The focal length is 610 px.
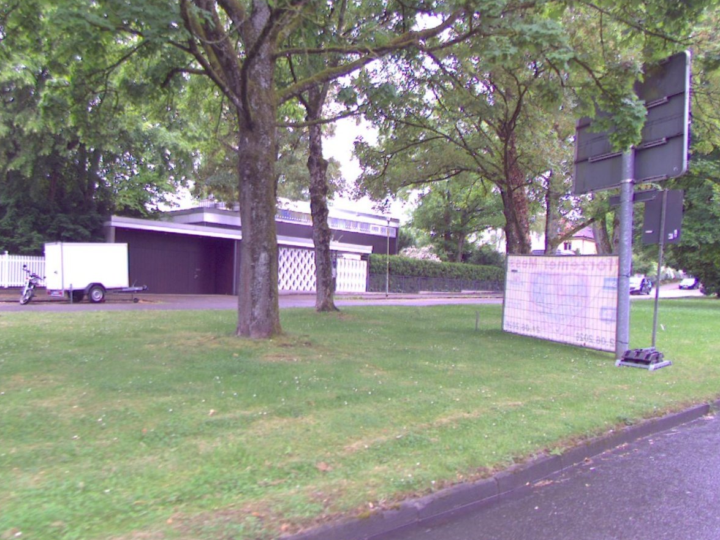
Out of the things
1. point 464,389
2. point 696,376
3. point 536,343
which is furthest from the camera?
point 536,343

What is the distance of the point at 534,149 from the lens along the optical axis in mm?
15975

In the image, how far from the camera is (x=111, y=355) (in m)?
8.13

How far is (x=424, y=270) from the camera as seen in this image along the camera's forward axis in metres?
46.2

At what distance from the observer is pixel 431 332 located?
13311 millimetres

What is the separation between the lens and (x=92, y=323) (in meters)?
11.1

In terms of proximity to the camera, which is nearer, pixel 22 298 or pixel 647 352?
pixel 647 352

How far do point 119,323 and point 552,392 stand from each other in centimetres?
779

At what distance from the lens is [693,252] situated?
160 ft

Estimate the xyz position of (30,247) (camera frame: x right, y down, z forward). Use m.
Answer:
(-13.35, -0.93, 23.05)

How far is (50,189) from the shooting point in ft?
82.4

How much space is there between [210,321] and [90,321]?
2561 mm

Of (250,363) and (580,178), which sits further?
(580,178)

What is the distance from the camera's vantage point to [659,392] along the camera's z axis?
8.50m

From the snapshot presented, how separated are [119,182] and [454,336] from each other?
86.4 ft

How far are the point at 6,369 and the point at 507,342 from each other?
30.1 ft

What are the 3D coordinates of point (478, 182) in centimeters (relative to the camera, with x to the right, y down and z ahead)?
(538, -389, 2980)

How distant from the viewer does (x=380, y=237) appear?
5206 cm

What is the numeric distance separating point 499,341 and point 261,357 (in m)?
5.70

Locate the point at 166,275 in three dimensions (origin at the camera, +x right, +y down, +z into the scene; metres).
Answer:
(-9.98, 0.26, 30.32)

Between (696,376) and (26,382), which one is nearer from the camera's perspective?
(26,382)

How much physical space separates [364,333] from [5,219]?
1763 centimetres

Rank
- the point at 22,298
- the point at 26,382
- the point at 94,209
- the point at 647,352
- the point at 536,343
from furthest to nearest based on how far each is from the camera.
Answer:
1. the point at 94,209
2. the point at 22,298
3. the point at 536,343
4. the point at 647,352
5. the point at 26,382
